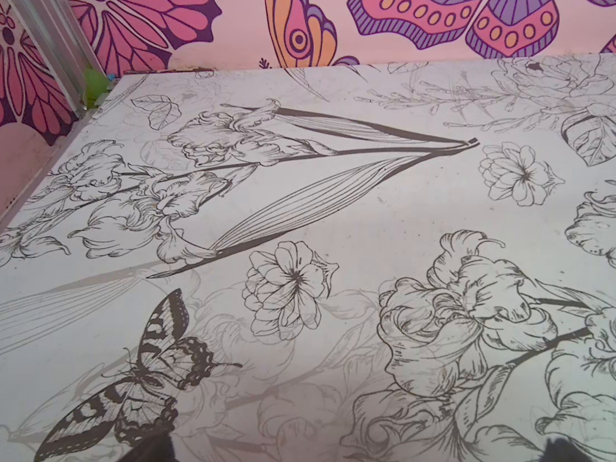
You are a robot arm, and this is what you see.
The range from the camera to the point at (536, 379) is 16.3 cm.
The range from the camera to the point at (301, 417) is 17.1 cm.
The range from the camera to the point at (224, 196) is 27.9 cm.
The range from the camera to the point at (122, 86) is 40.7 cm.
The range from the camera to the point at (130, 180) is 30.4 cm.
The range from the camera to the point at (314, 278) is 22.1 cm.
